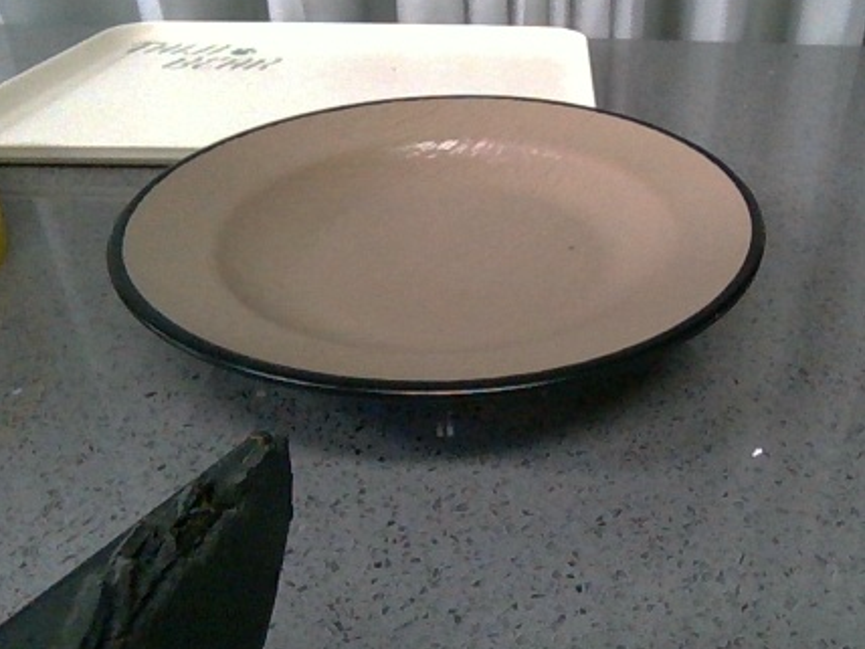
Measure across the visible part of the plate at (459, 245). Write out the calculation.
True size ≈ 21.2 cm
Edges: (110, 246), (762, 246)
Apparent size = 762 - 110 = 652 px
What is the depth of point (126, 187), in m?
0.416
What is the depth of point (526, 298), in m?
0.297
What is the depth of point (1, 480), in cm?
23.5
